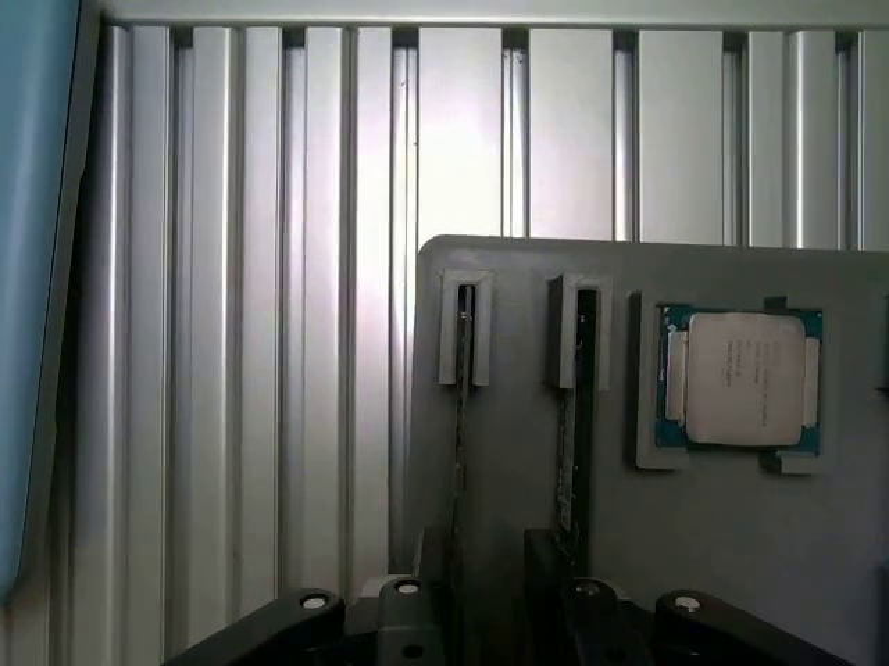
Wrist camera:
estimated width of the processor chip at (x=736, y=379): 3.8 centimetres
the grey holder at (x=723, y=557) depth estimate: 18.5 centimetres
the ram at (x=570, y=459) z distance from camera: 17.4 centimetres
